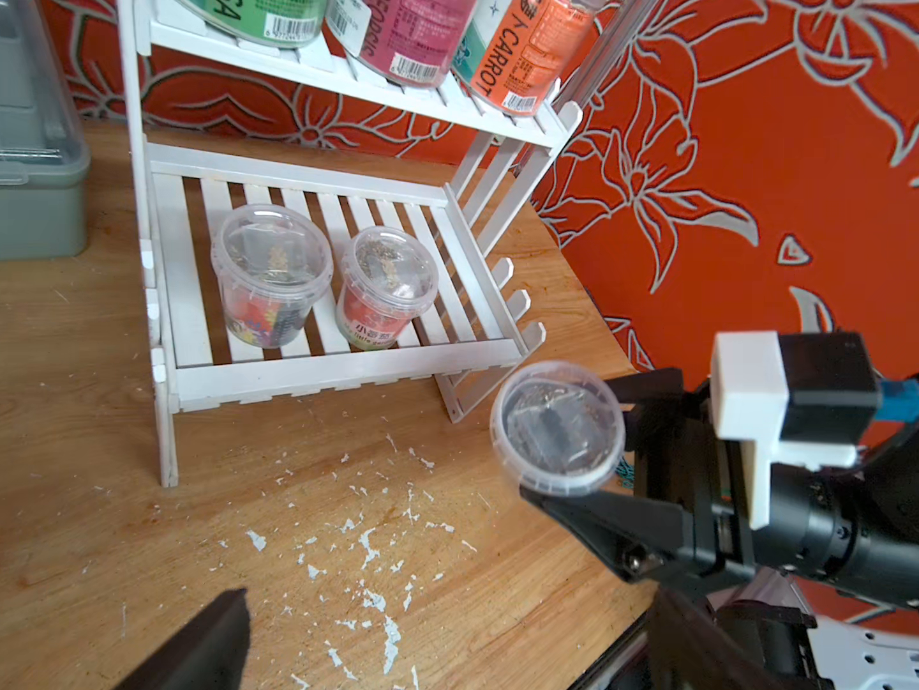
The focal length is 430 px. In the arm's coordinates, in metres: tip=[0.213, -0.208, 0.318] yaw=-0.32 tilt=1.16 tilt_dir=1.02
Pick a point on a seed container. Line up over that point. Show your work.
Seed container: at (557, 427)
Where the gripper would land: (254, 673)
Gap right in the picture ≈ 0.097 m
Gap up in the picture ≈ 0.093 m
Picture right, in the arm's axes = (cos(yaw), sin(yaw)) = (cos(-0.32), sin(-0.32)) = (0.949, -0.315)
Picture up, in the arm's axes = (-sin(yaw), cos(yaw)) = (0.315, 0.949)
Move = gap right · picture right + gap up · picture up = 0.097 · (0.949, -0.315) + 0.093 · (0.315, 0.949) = (0.121, 0.058) m
New position = tip + move = (0.213, -0.208) + (0.121, 0.058) = (0.334, -0.150) m
Distance to move = √(0.121² + 0.058²) = 0.134 m
Lined up before moving (within 0.02 m)? 0.134 ≥ 0.02, so no
